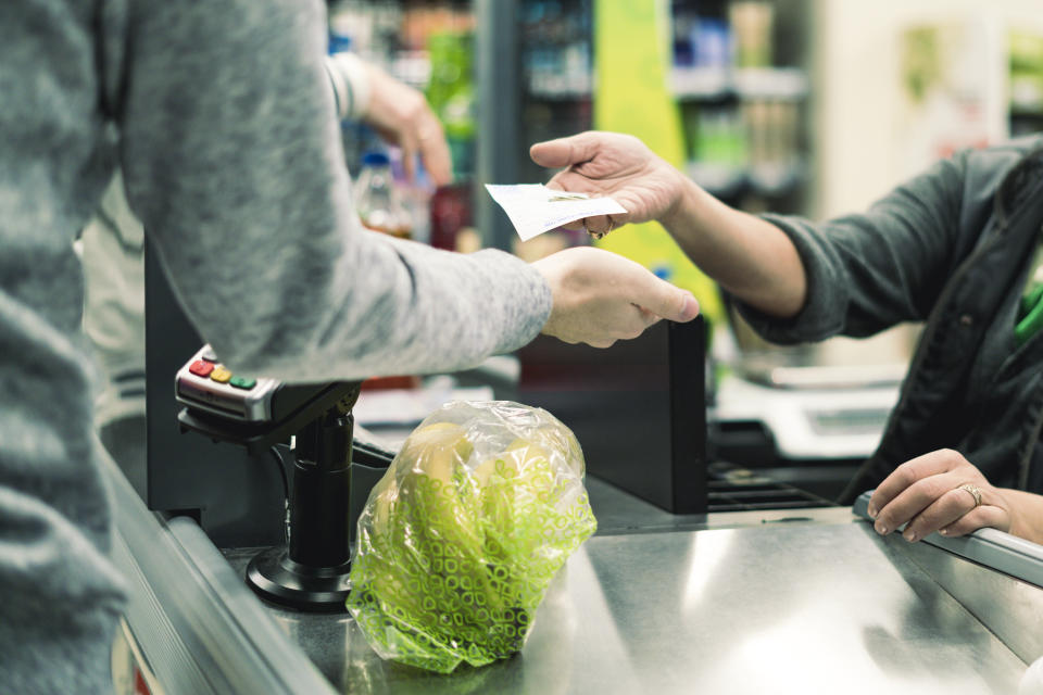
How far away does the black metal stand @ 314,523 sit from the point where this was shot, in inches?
It's about 52.0 inches away.
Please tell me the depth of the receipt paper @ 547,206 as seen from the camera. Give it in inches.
Somewhere near 57.5 inches.
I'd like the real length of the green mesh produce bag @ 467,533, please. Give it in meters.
Around 0.228 meters long.
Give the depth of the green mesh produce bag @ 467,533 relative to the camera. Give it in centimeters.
Maybe 119.1 centimeters.
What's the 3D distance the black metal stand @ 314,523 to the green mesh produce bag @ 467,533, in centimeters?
~18.8 centimeters
